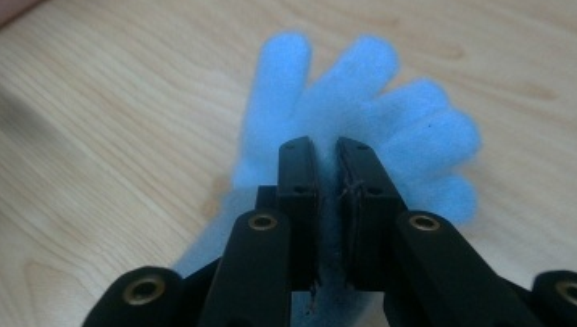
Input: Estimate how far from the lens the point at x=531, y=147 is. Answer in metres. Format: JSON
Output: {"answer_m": 0.170}
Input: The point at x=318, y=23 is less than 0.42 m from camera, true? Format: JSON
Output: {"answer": true}
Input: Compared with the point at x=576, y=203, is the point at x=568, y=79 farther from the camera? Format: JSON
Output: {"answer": true}
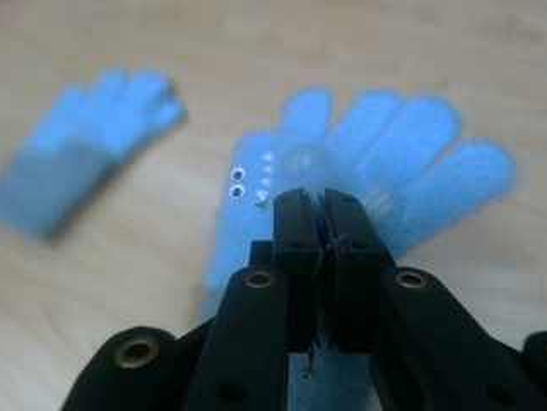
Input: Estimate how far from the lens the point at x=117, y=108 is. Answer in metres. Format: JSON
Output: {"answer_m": 0.234}
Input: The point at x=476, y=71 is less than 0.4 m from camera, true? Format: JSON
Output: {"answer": true}
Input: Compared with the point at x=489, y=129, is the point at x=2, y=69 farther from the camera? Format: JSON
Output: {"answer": true}
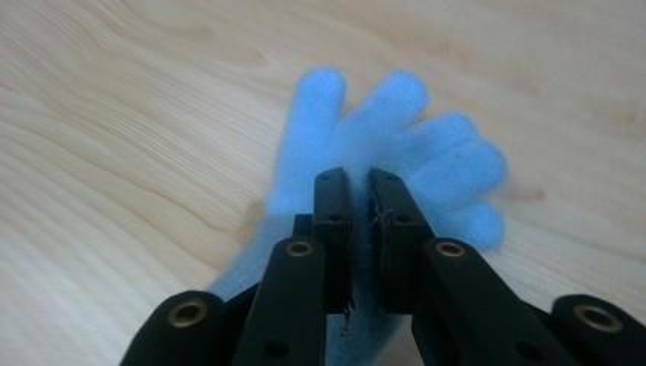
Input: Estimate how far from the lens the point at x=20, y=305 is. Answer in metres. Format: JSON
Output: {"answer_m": 0.146}
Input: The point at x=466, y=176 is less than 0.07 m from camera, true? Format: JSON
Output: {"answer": false}
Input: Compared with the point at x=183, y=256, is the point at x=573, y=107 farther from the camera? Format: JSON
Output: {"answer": true}
